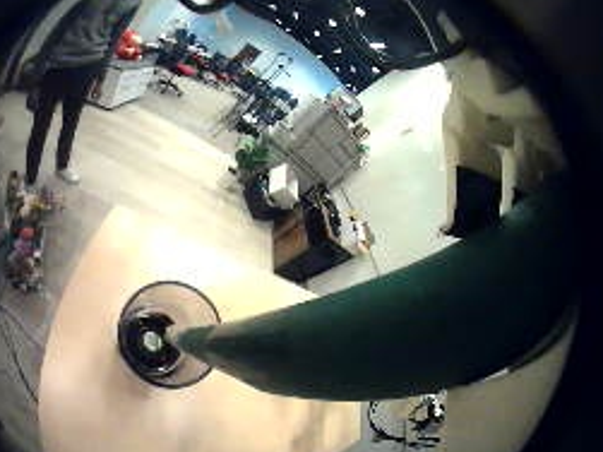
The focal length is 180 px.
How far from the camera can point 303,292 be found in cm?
76.6

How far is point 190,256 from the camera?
1.429 feet

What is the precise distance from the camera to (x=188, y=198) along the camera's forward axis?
1.405 m

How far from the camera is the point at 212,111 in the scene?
2905mm

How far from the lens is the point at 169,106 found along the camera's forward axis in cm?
196.6

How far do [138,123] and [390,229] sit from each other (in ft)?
9.190

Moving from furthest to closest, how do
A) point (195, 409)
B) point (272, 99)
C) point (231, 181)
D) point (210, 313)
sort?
point (272, 99) → point (231, 181) → point (195, 409) → point (210, 313)

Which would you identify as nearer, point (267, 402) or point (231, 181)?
point (267, 402)

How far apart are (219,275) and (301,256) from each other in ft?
3.898

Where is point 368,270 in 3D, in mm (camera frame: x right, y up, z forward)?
(604, -371, 1550)

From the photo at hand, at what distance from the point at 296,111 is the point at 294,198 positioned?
1471 millimetres

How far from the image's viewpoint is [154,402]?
0.160 metres

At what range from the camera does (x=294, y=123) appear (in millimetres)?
2134

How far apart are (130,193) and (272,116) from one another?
3.354 m

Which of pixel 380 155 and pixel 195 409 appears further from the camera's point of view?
pixel 380 155

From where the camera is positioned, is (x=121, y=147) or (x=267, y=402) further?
(x=121, y=147)

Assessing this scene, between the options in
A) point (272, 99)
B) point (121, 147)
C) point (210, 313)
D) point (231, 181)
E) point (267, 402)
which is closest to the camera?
point (210, 313)

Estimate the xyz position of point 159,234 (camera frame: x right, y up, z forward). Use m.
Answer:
(-0.378, -0.009, 0.391)

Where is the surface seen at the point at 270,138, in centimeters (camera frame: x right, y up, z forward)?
(-29.9, 95.7, 186.8)

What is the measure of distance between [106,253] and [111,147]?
5.202 ft

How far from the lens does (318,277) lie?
1855 millimetres

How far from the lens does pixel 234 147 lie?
2.658 m

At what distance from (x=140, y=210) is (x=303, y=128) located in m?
1.754
